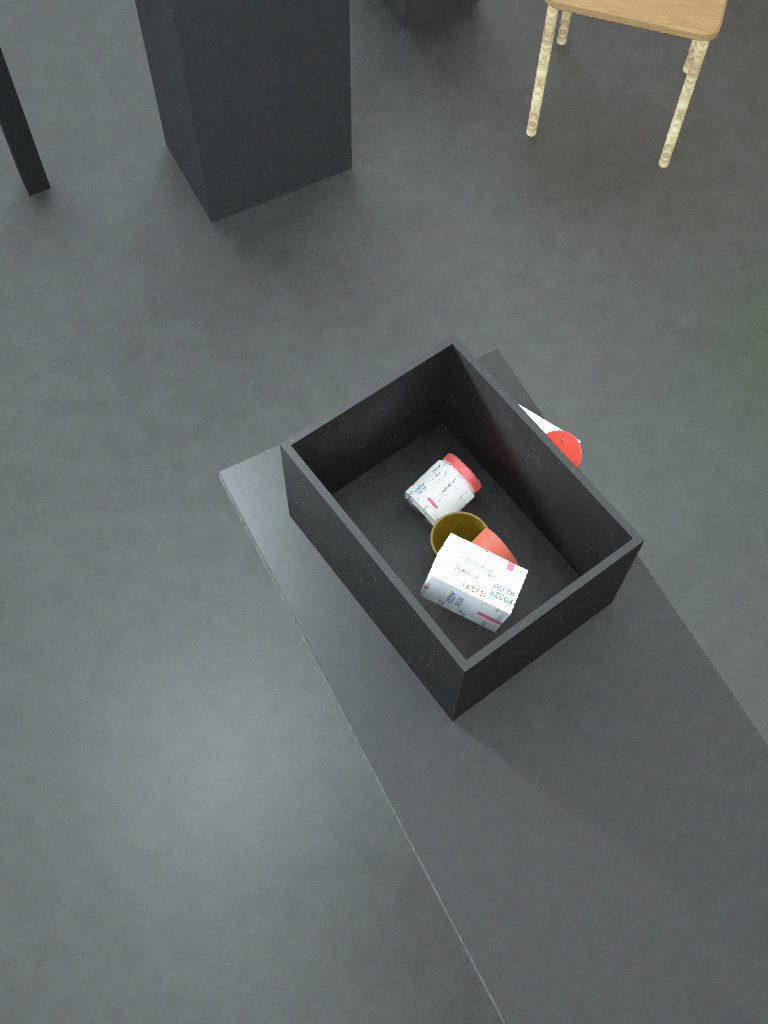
distance from the surface at 143,452 to the box seen at 474,582 is roughly 1.47 meters
The straight-line distance between the jar seen at 443,489 and the surface at 545,760 is 0.41 meters.
The estimated distance from the surface at 261,762 to the surface at 501,515 is 0.97 meters.
The camera is separated from the box seen at 474,582 by 1.46 meters.
The jar seen at 443,489 lies at roughly 1.65 meters from the camera.
From the viewpoint of this photo, the surface at 545,760 is 1.57 meters away.
